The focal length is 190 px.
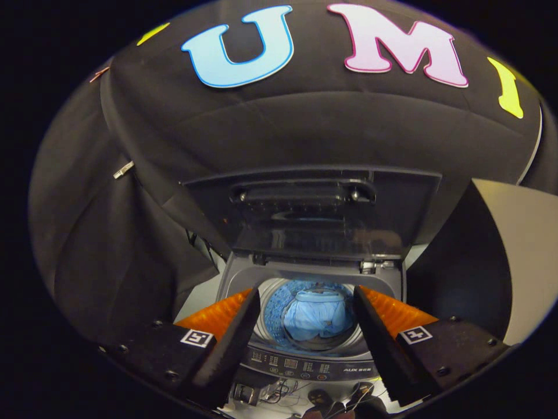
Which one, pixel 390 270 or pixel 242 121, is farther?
pixel 242 121

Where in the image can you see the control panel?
(308, 366)

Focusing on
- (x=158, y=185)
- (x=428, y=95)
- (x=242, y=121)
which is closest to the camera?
(x=428, y=95)

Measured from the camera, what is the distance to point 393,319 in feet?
0.27

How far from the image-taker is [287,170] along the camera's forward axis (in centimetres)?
23.4

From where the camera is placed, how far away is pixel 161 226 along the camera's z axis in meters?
0.89

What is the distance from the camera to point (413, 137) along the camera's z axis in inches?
15.59

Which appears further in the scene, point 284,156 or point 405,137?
point 284,156

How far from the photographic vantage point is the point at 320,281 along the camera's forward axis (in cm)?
32.8

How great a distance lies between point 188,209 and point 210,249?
35.3 centimetres

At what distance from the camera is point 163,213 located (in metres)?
0.88

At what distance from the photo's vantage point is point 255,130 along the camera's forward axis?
20.47 inches

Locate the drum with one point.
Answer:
(273, 308)

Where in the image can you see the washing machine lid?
(314, 212)

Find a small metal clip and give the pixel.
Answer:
[124, 169]

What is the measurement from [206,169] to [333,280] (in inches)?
24.09

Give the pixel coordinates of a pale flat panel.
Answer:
[535,256]

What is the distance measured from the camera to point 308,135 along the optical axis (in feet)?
1.63

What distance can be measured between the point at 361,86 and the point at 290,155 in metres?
0.32

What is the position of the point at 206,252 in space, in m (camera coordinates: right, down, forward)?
(-0.457, 0.292, 1.089)

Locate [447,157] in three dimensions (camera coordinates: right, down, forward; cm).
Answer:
(50.2, -19.5, 38.8)

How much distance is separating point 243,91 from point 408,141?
1.603 ft

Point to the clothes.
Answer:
(317, 317)
